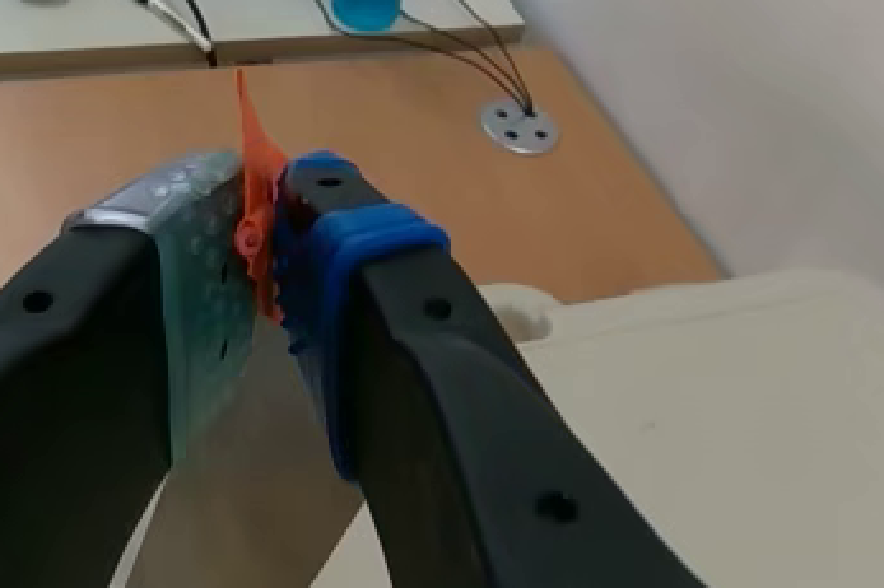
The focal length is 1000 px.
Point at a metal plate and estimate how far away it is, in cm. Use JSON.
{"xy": [520, 133], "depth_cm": 93.5}
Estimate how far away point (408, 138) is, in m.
0.91
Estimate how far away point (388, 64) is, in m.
0.98
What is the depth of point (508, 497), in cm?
6.6
